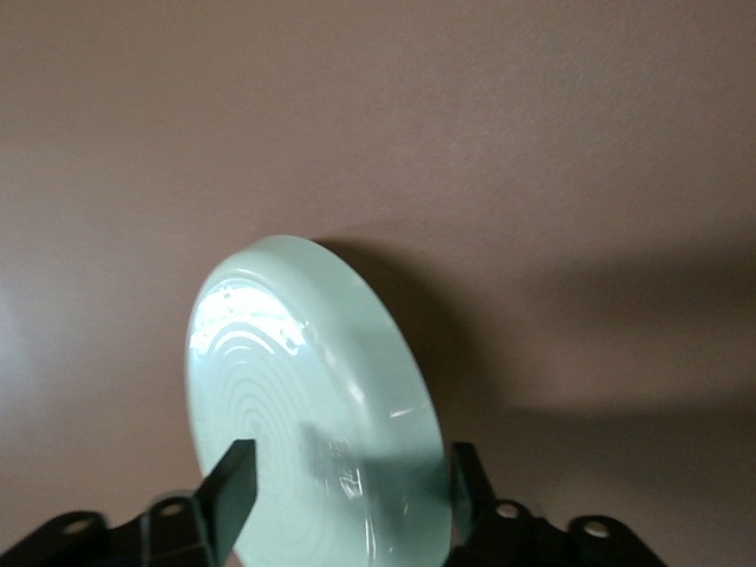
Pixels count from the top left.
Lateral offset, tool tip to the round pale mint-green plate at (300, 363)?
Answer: left 18 millimetres
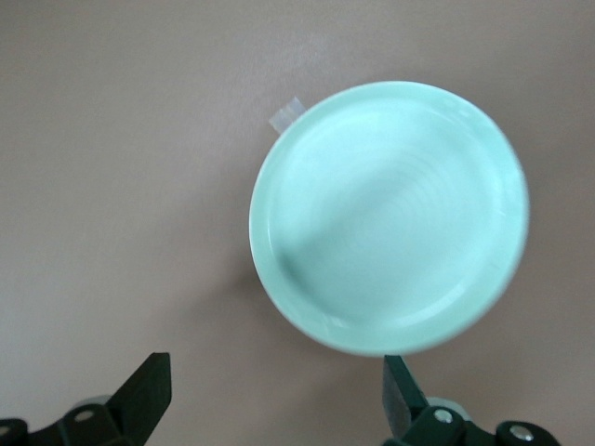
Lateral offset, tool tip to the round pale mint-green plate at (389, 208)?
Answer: right 70 millimetres
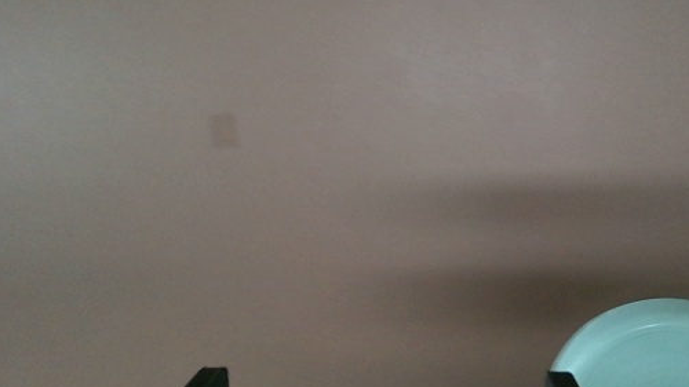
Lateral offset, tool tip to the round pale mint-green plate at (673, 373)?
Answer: right 192 millimetres
